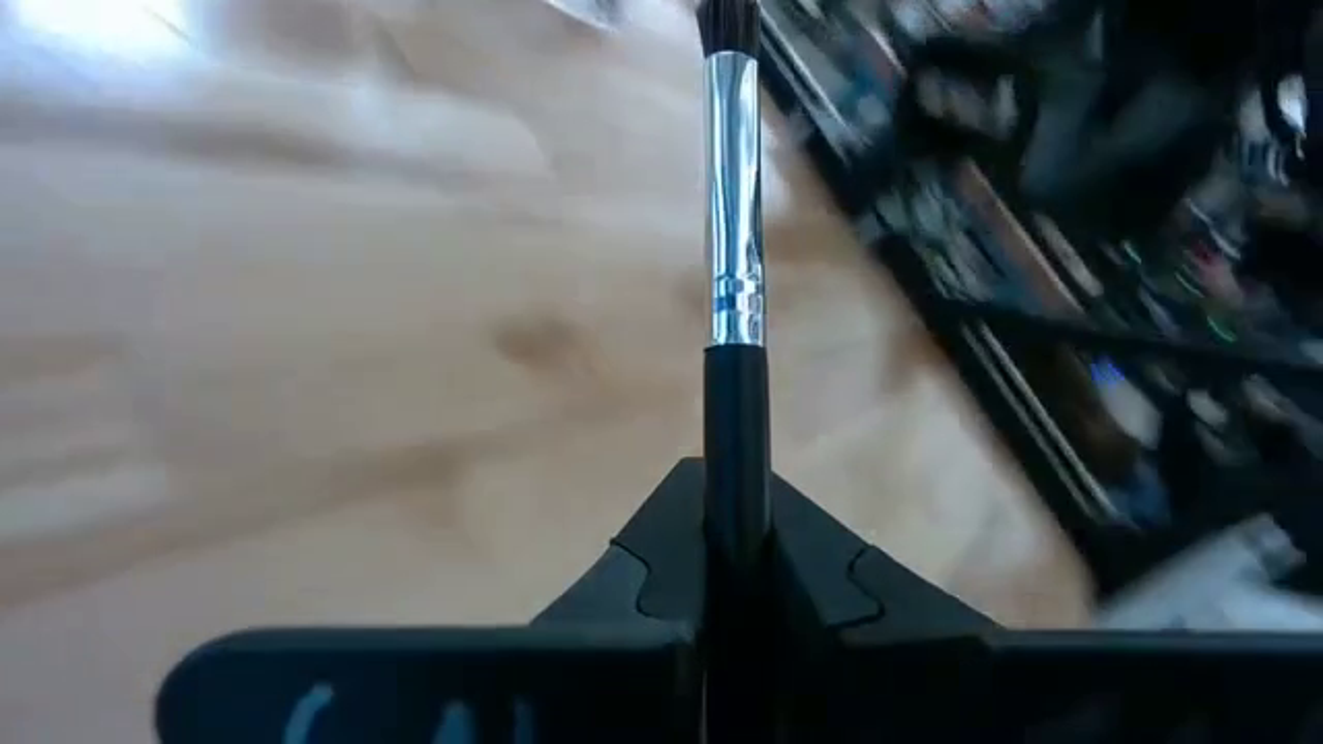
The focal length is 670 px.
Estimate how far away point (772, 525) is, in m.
0.080
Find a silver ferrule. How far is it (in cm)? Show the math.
Pixel: (732, 122)
Endpoints: (730, 52), (737, 343)
Size in the image = sqrt((737 - 730)^2 + (343 - 52)^2) = 291 px
Actual size: about 4.0 cm
Distance from the camera = focal length * actual size / size in the image = 670 * 4.0 / 291 = 9.2 cm
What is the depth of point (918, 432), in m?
0.392
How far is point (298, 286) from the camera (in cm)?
16.8
